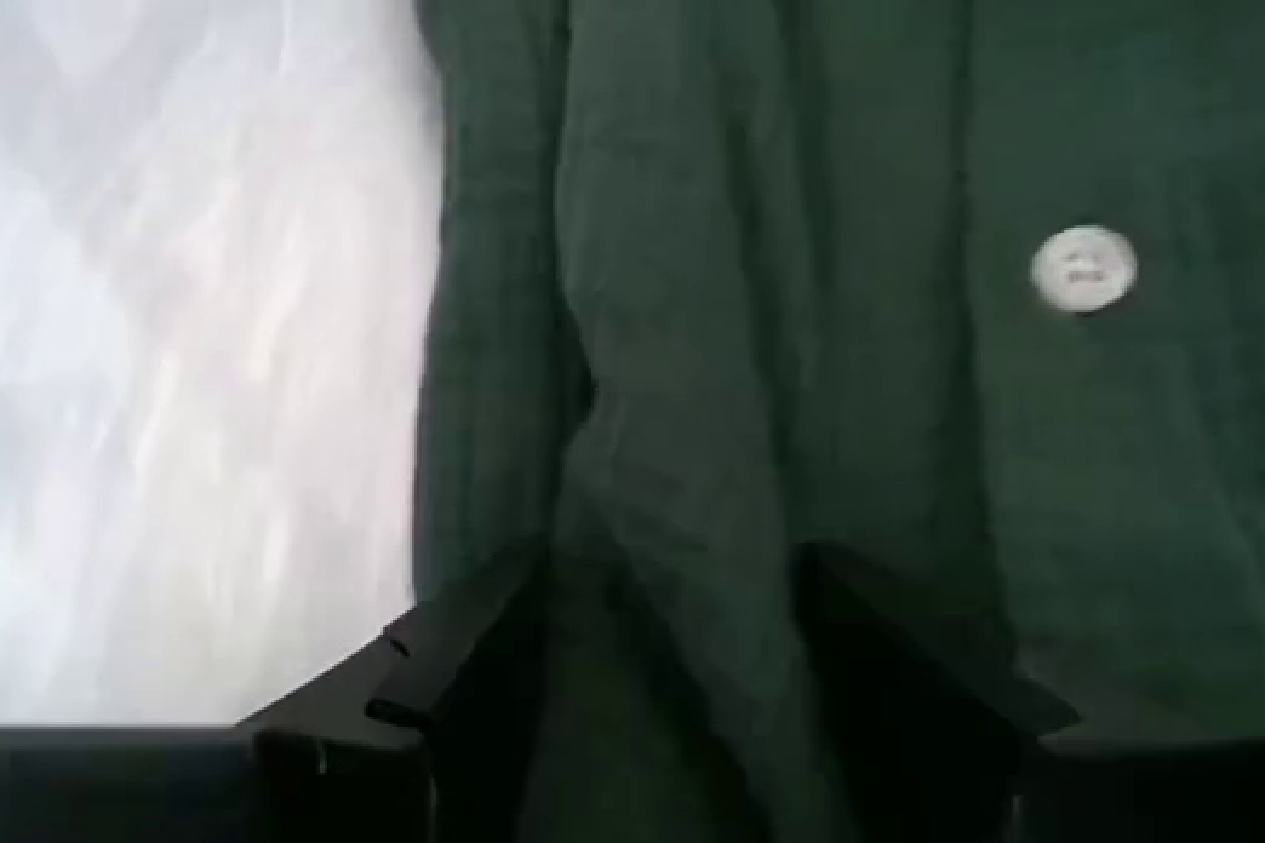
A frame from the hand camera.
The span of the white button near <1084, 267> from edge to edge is 1.4 centimetres.
